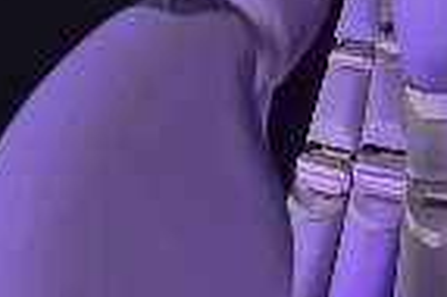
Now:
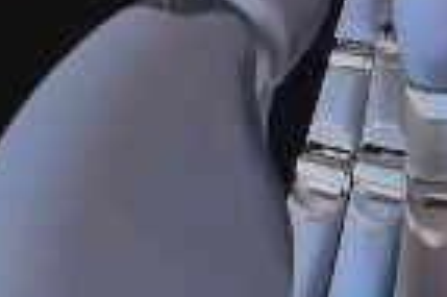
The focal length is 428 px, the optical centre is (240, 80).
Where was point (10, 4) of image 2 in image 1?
[18, 6]
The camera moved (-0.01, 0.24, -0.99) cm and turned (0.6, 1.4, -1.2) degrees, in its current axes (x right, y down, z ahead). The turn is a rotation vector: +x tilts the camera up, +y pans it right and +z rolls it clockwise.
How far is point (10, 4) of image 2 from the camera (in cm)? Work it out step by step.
In image 1: (18, 6)
Lens distortion: too large to triangulate
Depth by eye ≈ 79.3 cm
